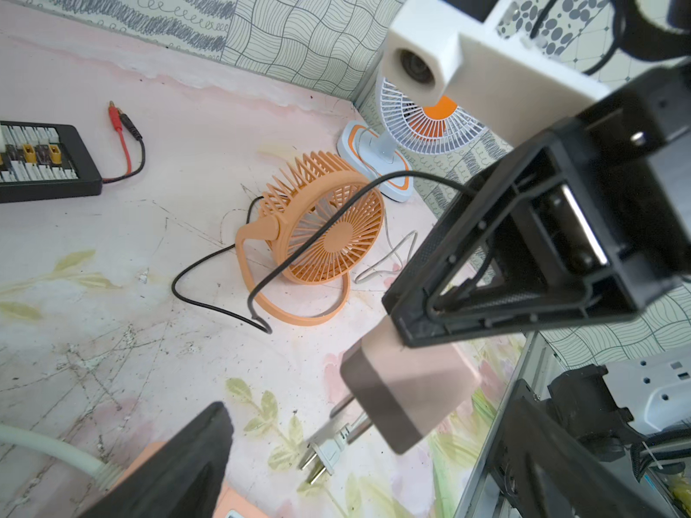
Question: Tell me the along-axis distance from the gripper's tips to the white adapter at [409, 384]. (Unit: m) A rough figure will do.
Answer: 0.02 metres

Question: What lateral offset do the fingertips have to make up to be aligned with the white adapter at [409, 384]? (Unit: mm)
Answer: 17 millimetres to the right

